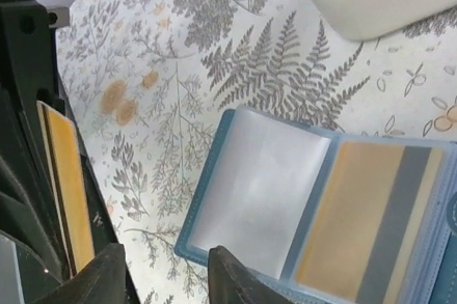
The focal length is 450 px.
- Is the gripper pointing at the card holder at [327, 204] tightly enough, meaning within 5 centimetres? (Y/N)
- N
- How far must the jaws travel forward to reach the level of the card holder at [327, 204], in cm? Use a full sentence.
- Looking down the gripper's axis, the fingertips are behind the card holder at [327, 204] by 7.5 centimetres.
- By how much, and which way, is the thin dark strip at [415, 155] off to the side of the gripper, in cm? Use a full sentence.
- The left/right gap between the gripper fingers and the thin dark strip at [415, 155] measures 12.5 centimetres right.
- Please tell me the depth of the thin dark strip at [415, 155] as seen from the camera. Report lengths in cm. Use a full sentence.
- The distance from the camera to the thin dark strip at [415, 155] comes out to 22.5 centimetres.
